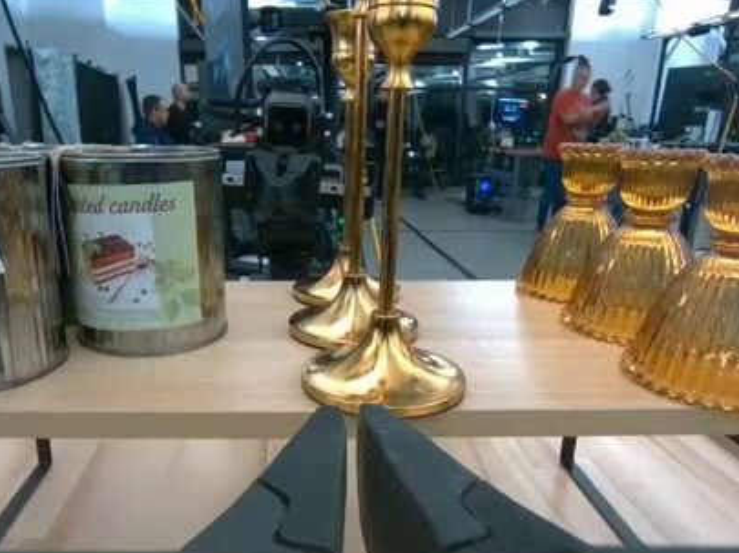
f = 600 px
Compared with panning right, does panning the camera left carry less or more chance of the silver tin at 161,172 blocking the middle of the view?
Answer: more
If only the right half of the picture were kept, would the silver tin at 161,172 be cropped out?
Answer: yes
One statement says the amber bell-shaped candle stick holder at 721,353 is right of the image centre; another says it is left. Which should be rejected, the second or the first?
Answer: the second
